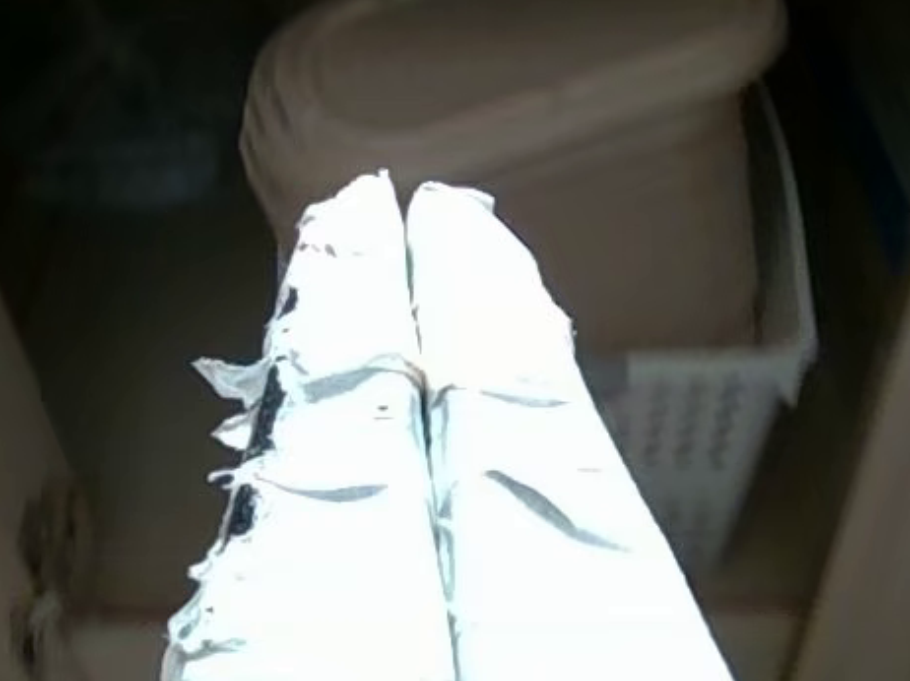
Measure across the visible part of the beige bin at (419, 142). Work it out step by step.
Real span ≈ 23.1 cm
Edges: (243, 142), (743, 142)
Apparent span = 743 − 243 = 500 px
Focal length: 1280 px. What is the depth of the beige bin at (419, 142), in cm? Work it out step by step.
Distance from the camera = focal length × real span / apparent span = 1280 × 23.1 / 500 = 59.1 cm
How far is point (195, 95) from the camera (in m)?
1.064
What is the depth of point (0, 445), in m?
0.634
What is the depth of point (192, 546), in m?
0.797
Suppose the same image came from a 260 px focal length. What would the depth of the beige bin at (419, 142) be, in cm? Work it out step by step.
Distance from the camera = focal length × real span / apparent span = 260 × 23.1 / 500 = 12.0 cm
